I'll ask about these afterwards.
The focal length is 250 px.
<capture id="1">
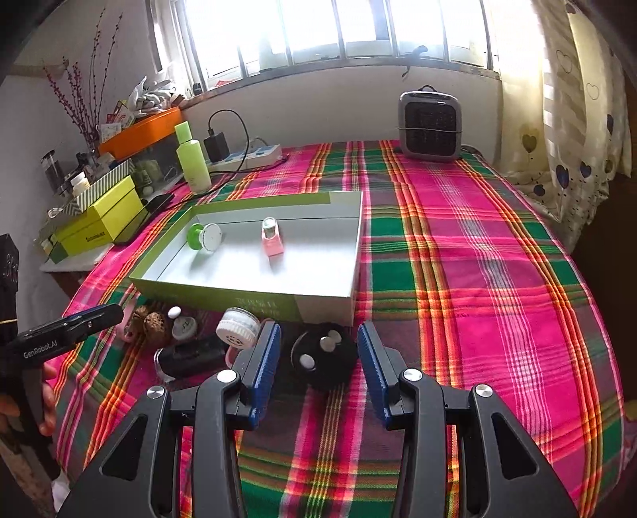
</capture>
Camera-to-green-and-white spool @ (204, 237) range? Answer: about 26.1 cm
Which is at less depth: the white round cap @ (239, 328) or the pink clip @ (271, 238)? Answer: the white round cap
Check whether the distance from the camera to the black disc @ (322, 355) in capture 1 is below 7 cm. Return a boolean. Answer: false
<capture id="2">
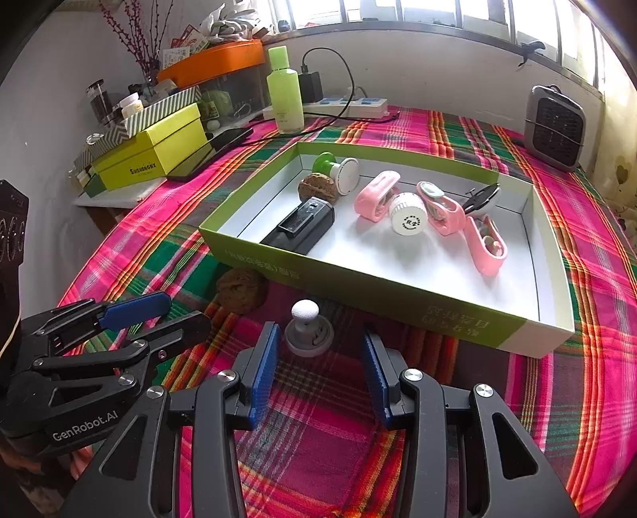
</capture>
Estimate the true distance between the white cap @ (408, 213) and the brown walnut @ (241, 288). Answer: about 11.9 cm
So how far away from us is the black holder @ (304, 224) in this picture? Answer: about 16.3 cm
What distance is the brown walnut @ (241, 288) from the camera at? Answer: about 13.9 cm
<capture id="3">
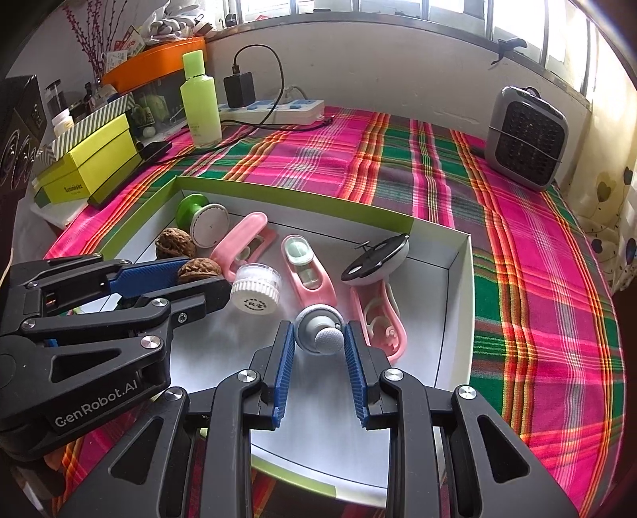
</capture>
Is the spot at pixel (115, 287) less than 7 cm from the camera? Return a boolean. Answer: false
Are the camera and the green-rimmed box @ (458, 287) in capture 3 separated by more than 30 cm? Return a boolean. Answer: false
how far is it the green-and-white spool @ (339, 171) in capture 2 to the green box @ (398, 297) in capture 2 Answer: about 12.3 cm
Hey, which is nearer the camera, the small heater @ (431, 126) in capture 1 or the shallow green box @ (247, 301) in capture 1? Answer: the shallow green box
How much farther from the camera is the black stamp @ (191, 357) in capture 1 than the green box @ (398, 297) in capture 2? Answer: 4.3 cm
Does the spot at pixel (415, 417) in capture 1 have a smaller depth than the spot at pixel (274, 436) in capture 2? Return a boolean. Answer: true
